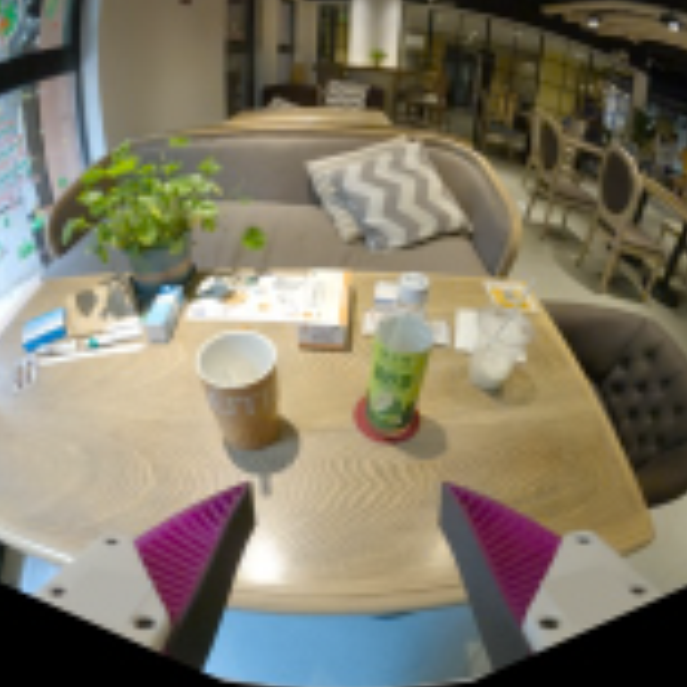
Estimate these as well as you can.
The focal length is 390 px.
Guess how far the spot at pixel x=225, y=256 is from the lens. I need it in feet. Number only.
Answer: 4.1
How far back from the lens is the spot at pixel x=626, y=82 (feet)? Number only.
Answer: 13.1
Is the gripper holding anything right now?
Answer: No, the gripper is open and isn't holding anything.
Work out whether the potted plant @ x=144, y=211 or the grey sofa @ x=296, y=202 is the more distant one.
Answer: grey sofa
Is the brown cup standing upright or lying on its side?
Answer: The brown cup is standing upright.
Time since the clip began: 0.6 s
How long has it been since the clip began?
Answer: 0.6 s
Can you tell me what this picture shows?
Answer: A gripper with two purple-ridged fingers faces a wooden table in a café-like room, with a brown cup, a green patterned container, a leafy plant and other small items on it, and a sofa behind.
